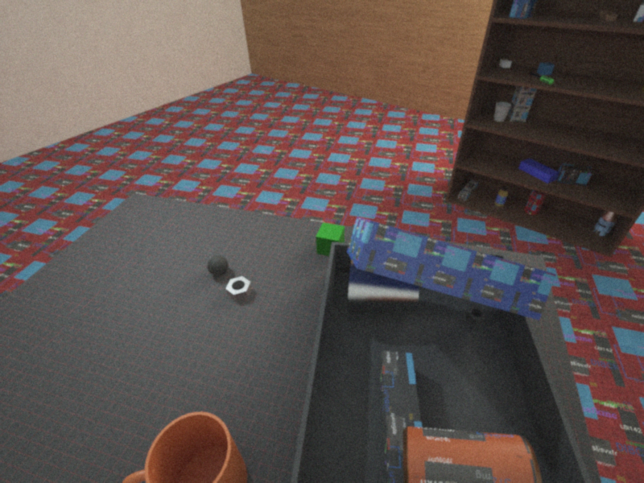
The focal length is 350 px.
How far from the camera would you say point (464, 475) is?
33.0 cm

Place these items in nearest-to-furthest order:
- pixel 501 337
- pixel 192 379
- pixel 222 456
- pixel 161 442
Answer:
pixel 161 442, pixel 222 456, pixel 192 379, pixel 501 337

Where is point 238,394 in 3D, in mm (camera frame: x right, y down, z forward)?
(-121, 221, 510)

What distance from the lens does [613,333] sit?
137.7 cm

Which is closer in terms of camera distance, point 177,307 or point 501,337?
point 501,337

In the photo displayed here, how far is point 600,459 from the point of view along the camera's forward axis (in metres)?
1.056

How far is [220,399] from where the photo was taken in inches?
19.86

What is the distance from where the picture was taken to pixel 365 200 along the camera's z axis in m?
2.109

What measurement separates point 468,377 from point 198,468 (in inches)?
15.09

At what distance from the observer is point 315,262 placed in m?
0.709

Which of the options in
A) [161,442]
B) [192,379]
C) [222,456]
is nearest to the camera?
[161,442]

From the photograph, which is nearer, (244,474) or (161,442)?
(161,442)

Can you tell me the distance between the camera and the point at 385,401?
1.487ft

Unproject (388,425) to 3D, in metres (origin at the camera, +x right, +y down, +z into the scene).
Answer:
(0.081, 0.225, 0.431)

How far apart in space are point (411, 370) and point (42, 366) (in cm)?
56.6

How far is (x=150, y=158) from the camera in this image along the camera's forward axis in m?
2.600

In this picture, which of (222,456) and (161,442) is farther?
(222,456)

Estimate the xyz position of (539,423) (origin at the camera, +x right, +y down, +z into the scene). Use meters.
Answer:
(0.276, 0.230, 0.447)

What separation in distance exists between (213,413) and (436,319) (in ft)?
1.227

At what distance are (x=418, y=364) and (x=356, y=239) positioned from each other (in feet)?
0.700

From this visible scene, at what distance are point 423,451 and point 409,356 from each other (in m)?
0.160

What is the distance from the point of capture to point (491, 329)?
0.575 m

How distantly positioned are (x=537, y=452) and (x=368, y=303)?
280mm
